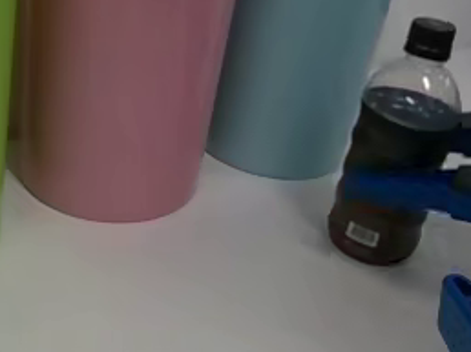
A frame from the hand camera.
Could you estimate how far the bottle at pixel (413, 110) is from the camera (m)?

It's roughly 0.449 m from the lens.

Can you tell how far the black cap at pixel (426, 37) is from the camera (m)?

It's roughly 0.467 m from the lens.

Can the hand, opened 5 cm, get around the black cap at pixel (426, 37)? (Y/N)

Y

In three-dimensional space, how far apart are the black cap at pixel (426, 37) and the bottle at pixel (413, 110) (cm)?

I get 5.3 cm.

